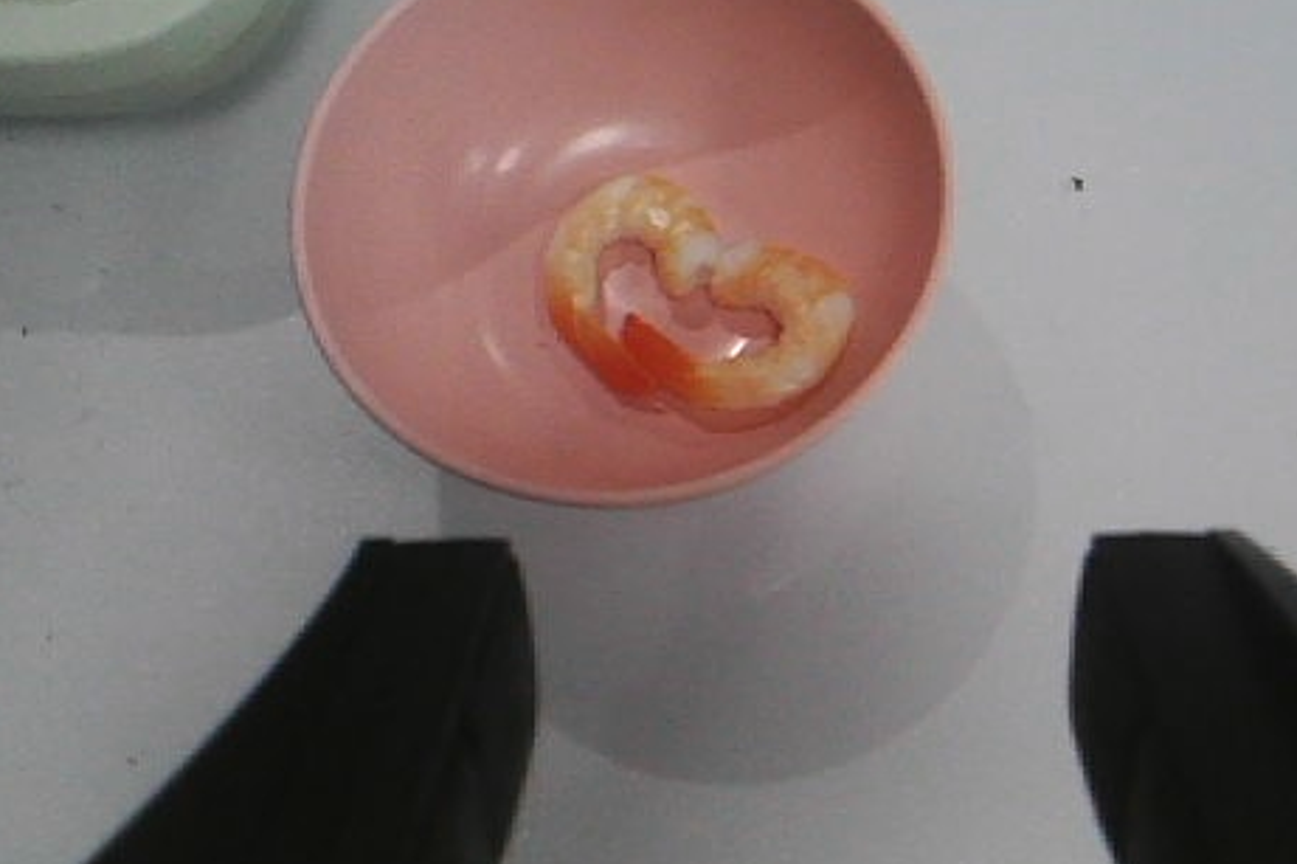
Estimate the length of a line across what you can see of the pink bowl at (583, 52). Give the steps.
Actual size ≈ 13.2 cm
Opposite edges: (294, 208), (946, 208)
Apparent size = 946 - 294 = 652 px
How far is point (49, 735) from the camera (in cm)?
29.8
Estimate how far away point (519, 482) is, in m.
0.260
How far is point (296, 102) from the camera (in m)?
0.360
